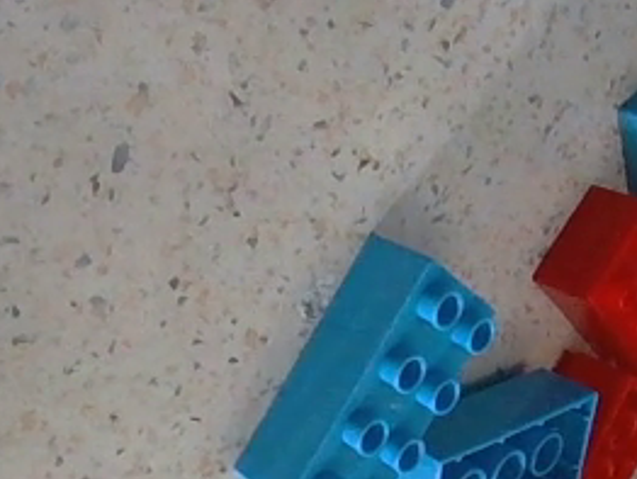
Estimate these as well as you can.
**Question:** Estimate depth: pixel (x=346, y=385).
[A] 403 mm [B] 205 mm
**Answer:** [B] 205 mm

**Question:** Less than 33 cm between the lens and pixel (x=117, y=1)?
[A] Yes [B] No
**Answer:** [A] Yes

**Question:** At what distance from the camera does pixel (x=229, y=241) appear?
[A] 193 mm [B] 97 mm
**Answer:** [A] 193 mm

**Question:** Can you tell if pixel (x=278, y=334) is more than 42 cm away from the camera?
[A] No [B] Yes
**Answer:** [A] No

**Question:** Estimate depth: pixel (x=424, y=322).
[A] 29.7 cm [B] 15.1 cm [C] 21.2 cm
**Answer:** [C] 21.2 cm

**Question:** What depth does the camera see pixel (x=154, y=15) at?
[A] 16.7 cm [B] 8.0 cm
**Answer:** [A] 16.7 cm

